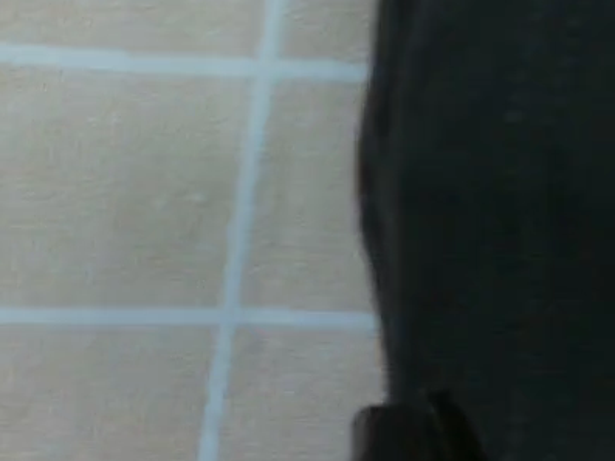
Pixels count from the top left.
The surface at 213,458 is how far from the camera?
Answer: roughly 8.6 inches
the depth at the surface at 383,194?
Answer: roughly 7.9 inches
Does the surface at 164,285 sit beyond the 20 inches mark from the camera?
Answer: no
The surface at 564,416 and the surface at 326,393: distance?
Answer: roughly 1.4 inches
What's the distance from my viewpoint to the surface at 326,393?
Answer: roughly 8.6 inches
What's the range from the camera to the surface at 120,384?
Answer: roughly 8.3 inches
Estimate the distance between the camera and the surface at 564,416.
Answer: roughly 8.3 inches
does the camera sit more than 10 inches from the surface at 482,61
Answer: no
